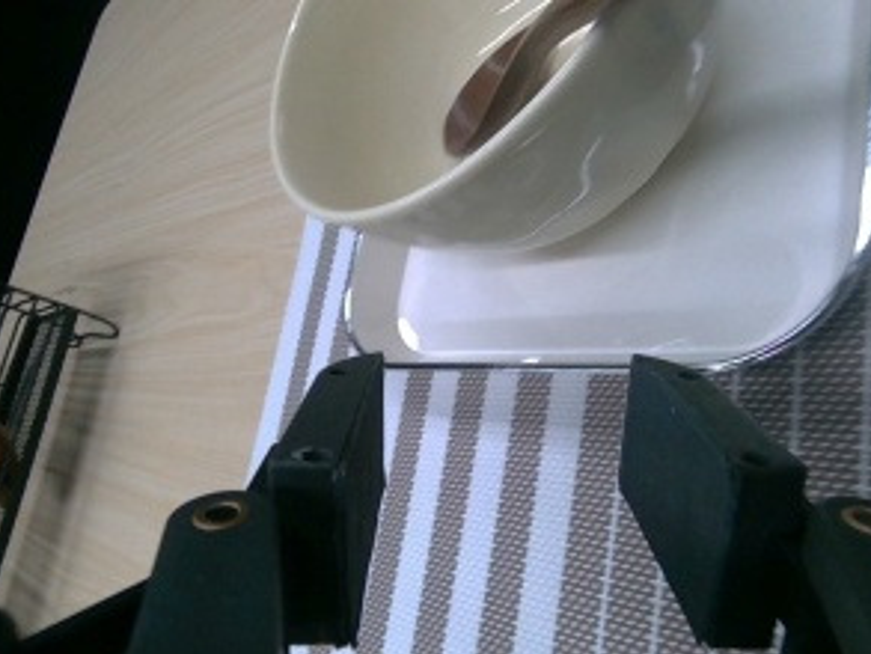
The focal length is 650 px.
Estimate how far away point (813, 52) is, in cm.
15.2
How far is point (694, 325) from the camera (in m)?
0.153
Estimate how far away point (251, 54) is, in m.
0.384
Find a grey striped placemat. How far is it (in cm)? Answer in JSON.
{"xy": [524, 619], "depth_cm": 16.4}
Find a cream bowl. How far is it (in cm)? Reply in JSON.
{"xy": [384, 54], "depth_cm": 19.7}
